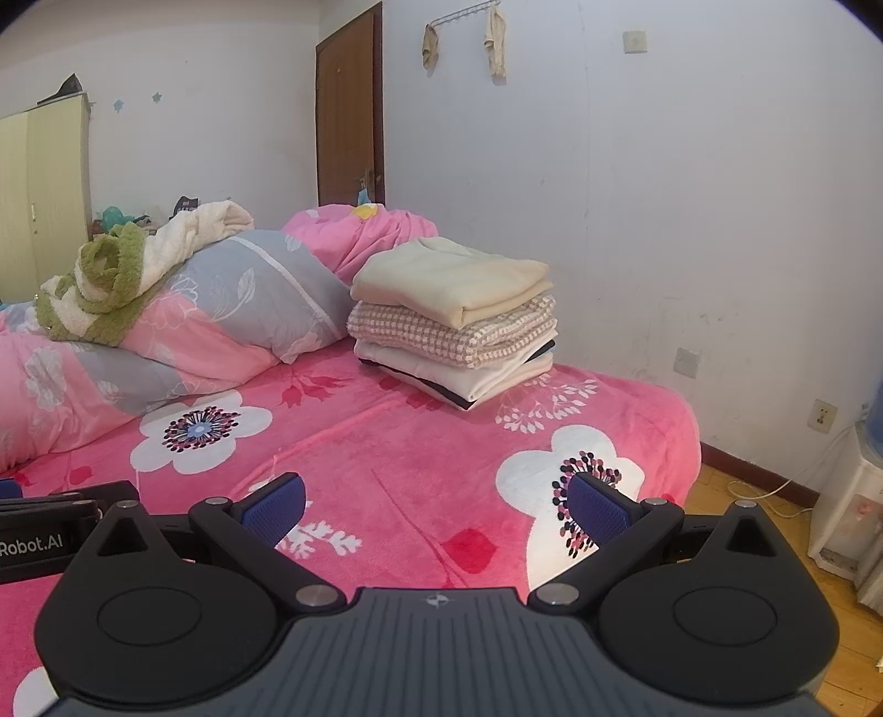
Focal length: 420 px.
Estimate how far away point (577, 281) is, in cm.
142.4
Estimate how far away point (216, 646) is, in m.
0.041
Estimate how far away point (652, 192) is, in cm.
109.2
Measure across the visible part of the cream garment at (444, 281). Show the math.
Physical span: about 25.8 cm
Edge pixels: (366, 262), (524, 302)
Span in pixels = sqrt((524 - 366)^2 + (302 - 262)^2) = 163 px
